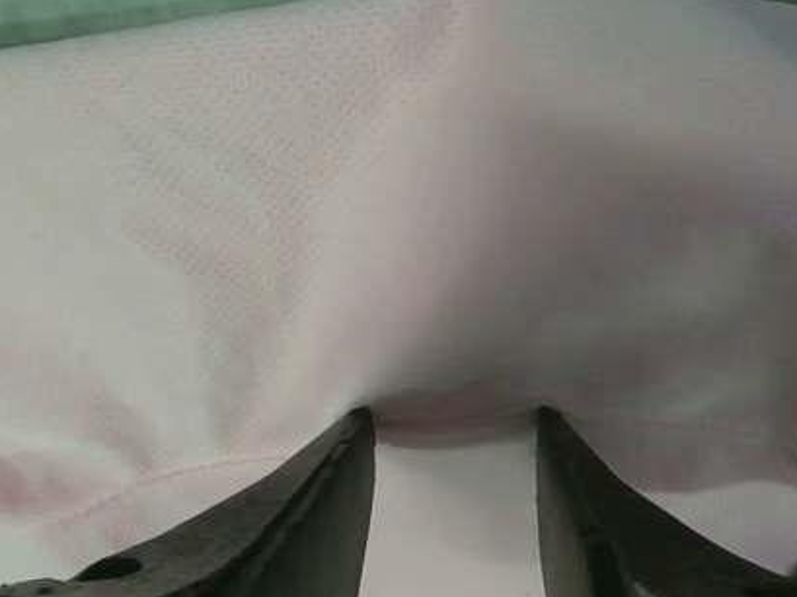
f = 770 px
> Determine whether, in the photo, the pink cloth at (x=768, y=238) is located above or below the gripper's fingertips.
above
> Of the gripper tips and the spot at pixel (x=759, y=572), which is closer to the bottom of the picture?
the spot at pixel (x=759, y=572)
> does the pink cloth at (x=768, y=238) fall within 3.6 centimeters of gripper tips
no
